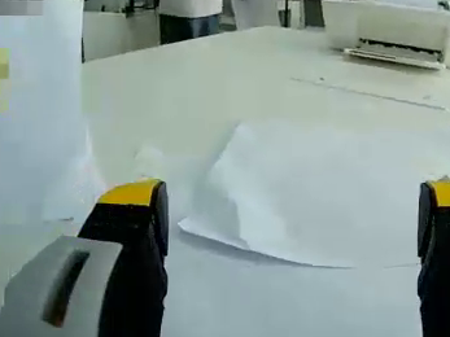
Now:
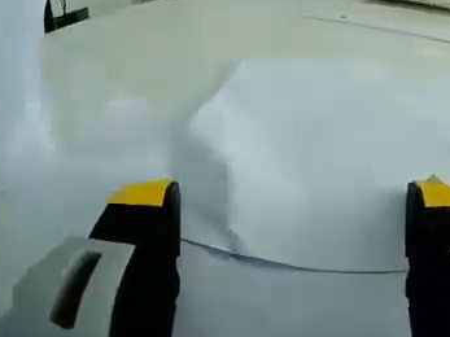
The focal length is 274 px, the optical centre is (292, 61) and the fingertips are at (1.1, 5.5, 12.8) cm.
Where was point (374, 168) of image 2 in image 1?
[351, 212]
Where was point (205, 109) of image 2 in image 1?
[218, 164]
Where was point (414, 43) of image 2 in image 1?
[384, 106]
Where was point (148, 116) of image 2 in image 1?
[174, 166]
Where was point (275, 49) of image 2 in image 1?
[268, 112]
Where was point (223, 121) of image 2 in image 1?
[230, 172]
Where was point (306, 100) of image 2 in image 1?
[293, 158]
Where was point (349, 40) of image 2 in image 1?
[328, 104]
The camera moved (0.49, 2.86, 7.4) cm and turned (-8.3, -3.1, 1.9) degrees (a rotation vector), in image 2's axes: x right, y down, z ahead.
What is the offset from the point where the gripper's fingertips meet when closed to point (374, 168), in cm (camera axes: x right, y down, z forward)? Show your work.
Match in image 1: (351, 212)
Lens distortion: too large to triangulate
Depth by eye ≈ 13.5 cm
Right of the camera ≈ 4.4 cm
Down from the camera ≈ 5.7 cm
From the fingertips = (right, down, depth) - fingertips = (4.4, 5.7, 13.5) - (1.1, 5.5, 12.8) = (3.3, 0.2, 0.7) cm
Between the fingers? maybe
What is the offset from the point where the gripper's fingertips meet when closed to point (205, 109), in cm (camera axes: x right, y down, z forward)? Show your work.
Match in image 1: (218, 164)
Lens distortion: too large to triangulate
Depth by eye ≈ 18.9 cm
Right of the camera ≈ -6.3 cm
Down from the camera ≈ 3.5 cm
From the fingertips = (right, down, depth) - fingertips = (-6.3, 3.5, 18.9) - (1.1, 5.5, 12.8) = (-7.4, -2.0, 6.1) cm
Between the fingers? no
